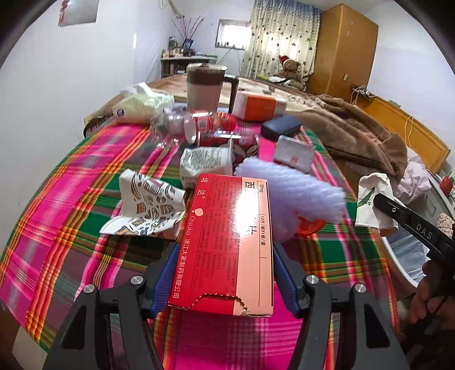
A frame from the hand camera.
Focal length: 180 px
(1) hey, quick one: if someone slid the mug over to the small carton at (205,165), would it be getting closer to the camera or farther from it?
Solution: Closer.
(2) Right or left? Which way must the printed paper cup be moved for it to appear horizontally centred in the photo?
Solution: Right.
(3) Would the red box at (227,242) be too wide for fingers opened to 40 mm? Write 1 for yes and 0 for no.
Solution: 1
